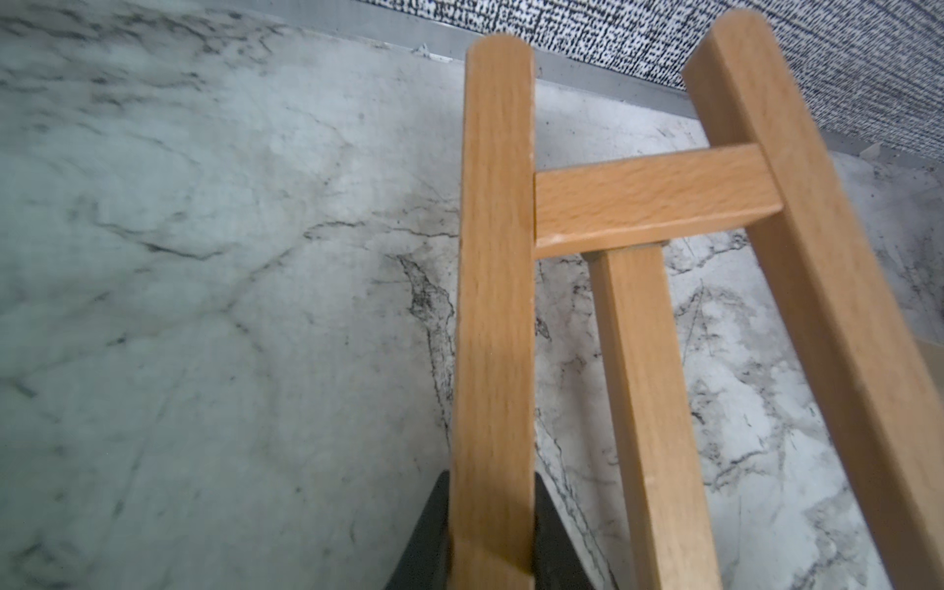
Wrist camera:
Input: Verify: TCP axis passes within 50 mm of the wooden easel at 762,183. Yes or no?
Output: No.
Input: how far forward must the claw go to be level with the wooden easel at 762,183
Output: 2.8 cm.
